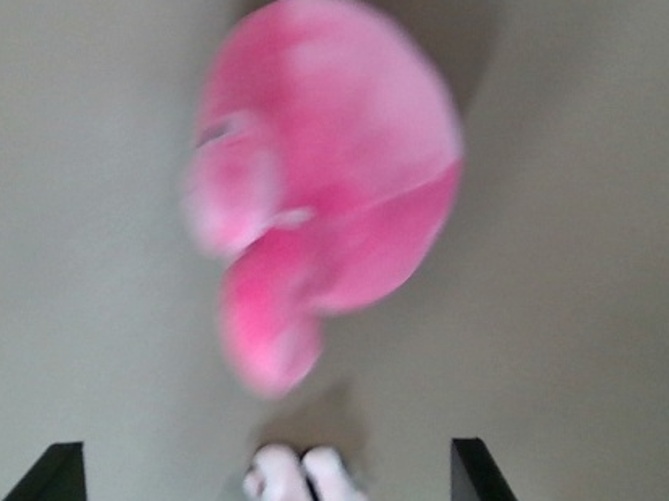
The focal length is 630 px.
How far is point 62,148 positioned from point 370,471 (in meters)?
0.483

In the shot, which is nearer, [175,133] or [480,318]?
[175,133]

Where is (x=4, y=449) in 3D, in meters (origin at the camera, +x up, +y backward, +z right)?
(-0.216, -0.670, -0.358)

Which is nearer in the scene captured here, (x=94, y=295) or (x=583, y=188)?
(x=583, y=188)

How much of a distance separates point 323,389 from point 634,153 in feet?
1.144

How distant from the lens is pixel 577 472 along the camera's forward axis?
733 millimetres

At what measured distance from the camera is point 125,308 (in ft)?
1.778

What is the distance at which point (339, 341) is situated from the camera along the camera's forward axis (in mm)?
577

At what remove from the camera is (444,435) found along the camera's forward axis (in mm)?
676

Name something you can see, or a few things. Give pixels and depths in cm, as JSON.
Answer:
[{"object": "toy", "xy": [329, 185], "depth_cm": 31.7}]

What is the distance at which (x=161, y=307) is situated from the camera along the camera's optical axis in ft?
1.778

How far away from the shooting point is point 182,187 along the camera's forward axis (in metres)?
0.462

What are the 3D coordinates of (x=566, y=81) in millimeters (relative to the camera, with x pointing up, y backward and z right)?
(113, -420, 155)

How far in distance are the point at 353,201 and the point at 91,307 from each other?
31.8 cm

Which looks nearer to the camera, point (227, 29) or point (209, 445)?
point (227, 29)

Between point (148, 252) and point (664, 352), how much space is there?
482 millimetres

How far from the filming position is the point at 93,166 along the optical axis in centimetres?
44.9

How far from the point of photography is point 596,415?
0.663 m
